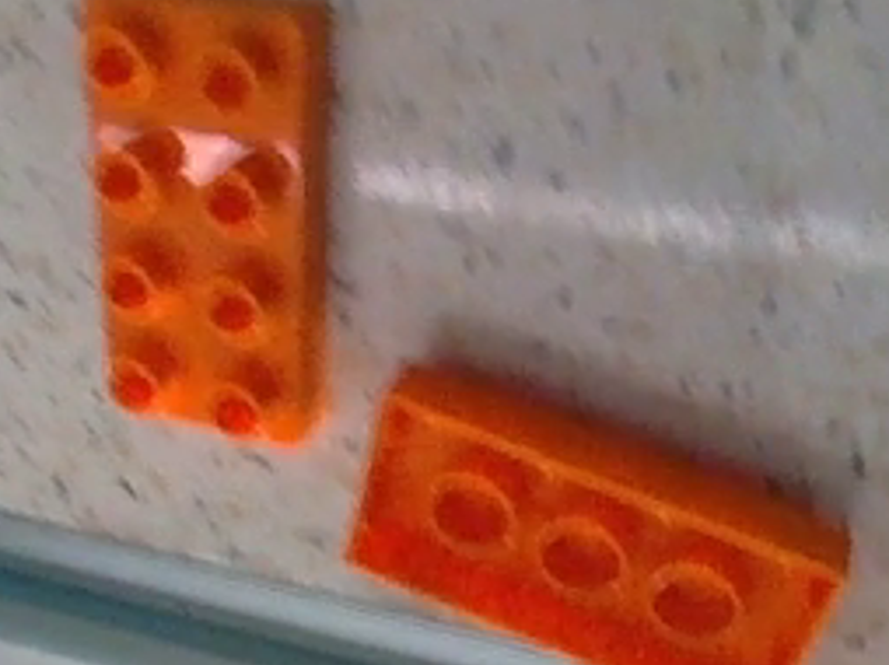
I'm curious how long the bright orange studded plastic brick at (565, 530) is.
about 62 millimeters

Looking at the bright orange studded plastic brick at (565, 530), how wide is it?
about 32 millimeters

